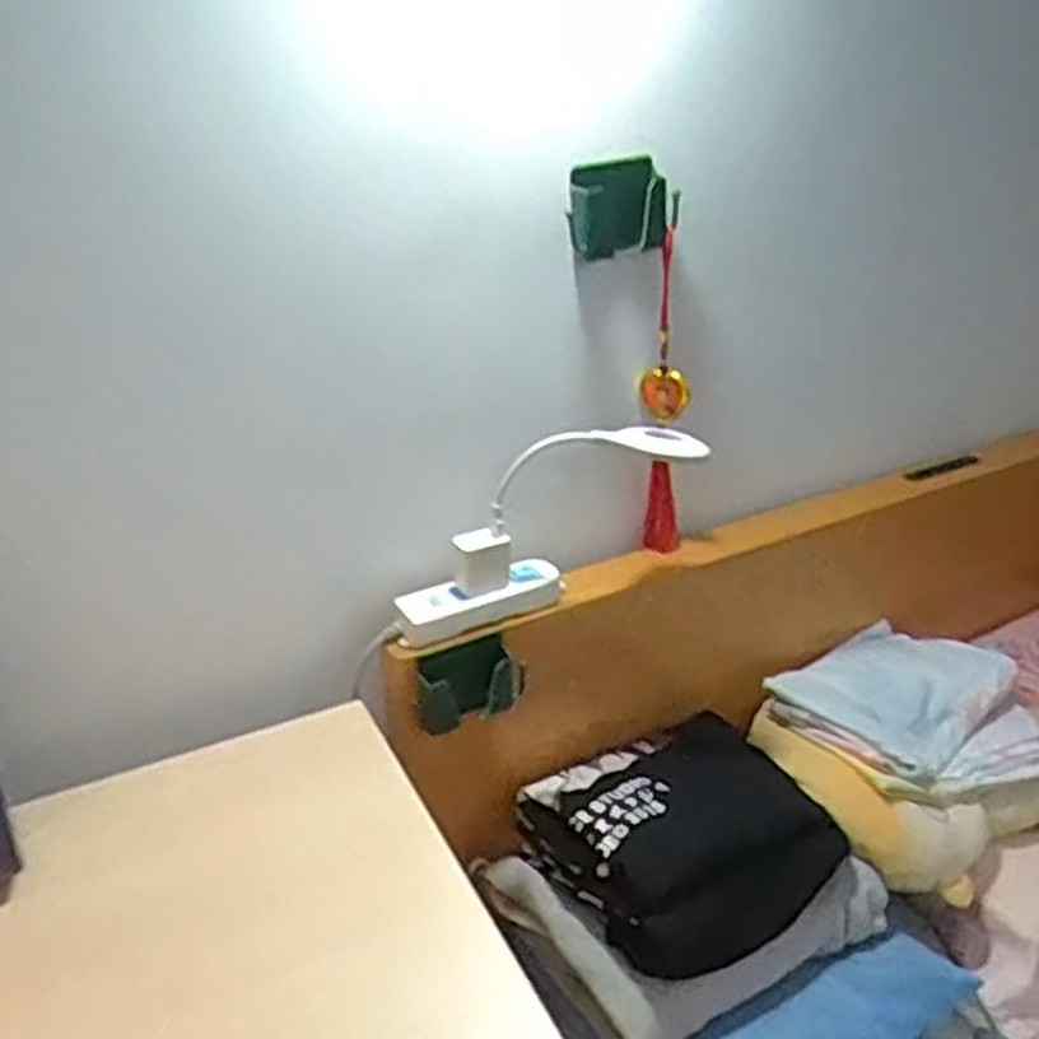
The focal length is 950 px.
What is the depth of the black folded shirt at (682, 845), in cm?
99.6
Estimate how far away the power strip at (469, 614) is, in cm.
98.0
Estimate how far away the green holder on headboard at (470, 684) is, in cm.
93.3
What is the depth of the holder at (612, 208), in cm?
91.9
